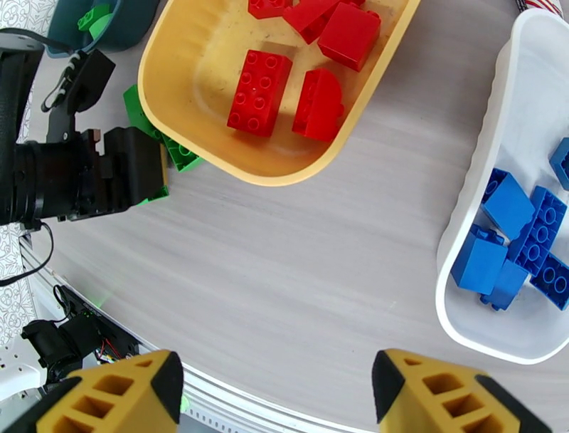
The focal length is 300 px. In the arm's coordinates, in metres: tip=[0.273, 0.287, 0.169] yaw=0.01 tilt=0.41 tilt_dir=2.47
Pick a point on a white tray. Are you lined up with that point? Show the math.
White tray: at (498, 106)
Where the gripper would land: (349, 240)
Gap right in the image ≈ 0.099 m
Gap up in the image ≈ 0.103 m
Image right, in the arm's axes = (cos(yaw), sin(yaw)) = (cos(0.01), sin(0.01)) = (1.000, 0.010)
Image up, in the arm's axes = (-sin(yaw), cos(yaw)) = (-0.010, 1.000)
Move = gap right · image right + gap up · image up = 0.099 · (1.000, 0.010) + 0.103 · (-0.010, 1.000) = (0.098, 0.104) m
Goal = tip + move = (0.273, 0.287) + (0.098, 0.104) = (0.371, 0.391) m
Length of the move = √(0.098² + 0.104²) = 0.143 m
Lined up (within 0.02 m)? 0.143 ≥ 0.02, so no
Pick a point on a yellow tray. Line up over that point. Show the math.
Yellow tray: at (185, 70)
Where the gripper would land: (349, 240)
Gap right in the image ≈ -0.133 m
Gap up in the image ≈ 0.144 m
Image right, in the arm's axes = (cos(yaw), sin(yaw)) = (cos(0.01), sin(0.01)) = (1.000, 0.010)
Image up, in the arm's axes = (-sin(yaw), cos(yaw)) = (-0.010, 1.000)
Move = gap right · image right + gap up · image up = -0.133 · (1.000, 0.010) + 0.144 · (-0.010, 1.000) = (-0.134, 0.143) m
Goal = tip + move = (0.273, 0.287) + (-0.134, 0.143) = (0.139, 0.430) m
Length of the move = √((-0.134)² + 0.143²) = 0.196 m
Lined up before the move (within 0.02 m)? 0.196 ≥ 0.02, so no
